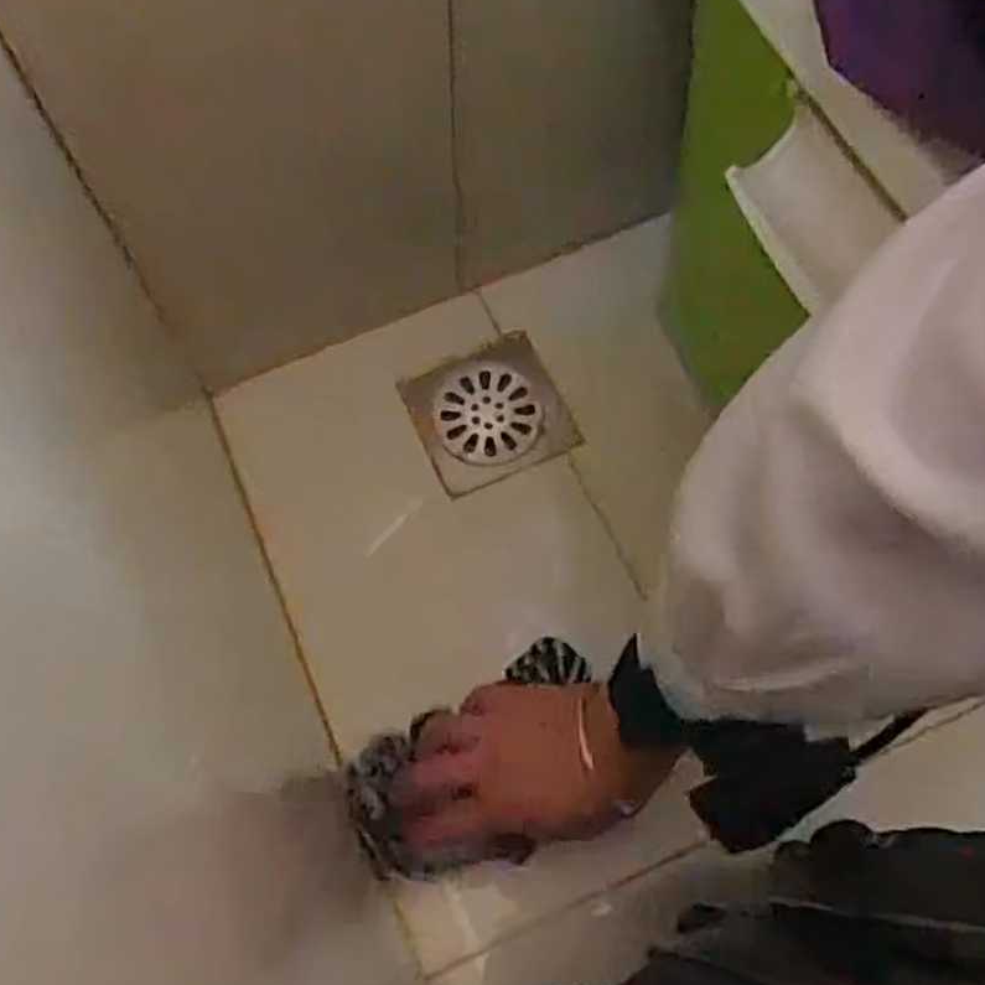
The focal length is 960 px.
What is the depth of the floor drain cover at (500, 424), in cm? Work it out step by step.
Endpoints: (422, 443), (556, 384)
Physical size ≈ 10.1 cm
Size in the image = √((556 − 422)² + (443 − 384)²) = 146 px
Depth = focal length × physical size ÷ size in the image = 960 × 10.1 ÷ 146 = 66.4 cm
